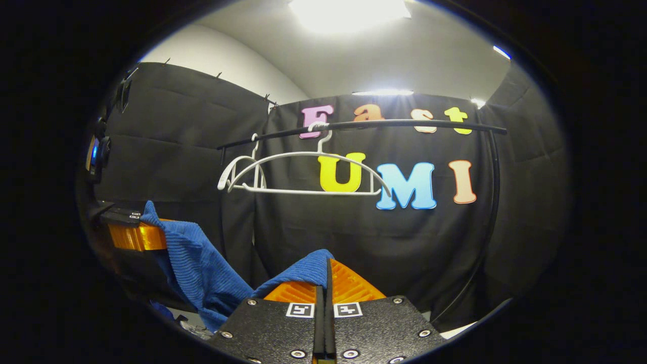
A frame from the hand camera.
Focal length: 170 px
Along the camera's viewing axis, point (251,216) is 1072 millimetres out.
How much farther point (268,235) is than point (443,138) from the camera: 254 millimetres.
The photo places point (268,199) at a depth of 1111 millimetres.
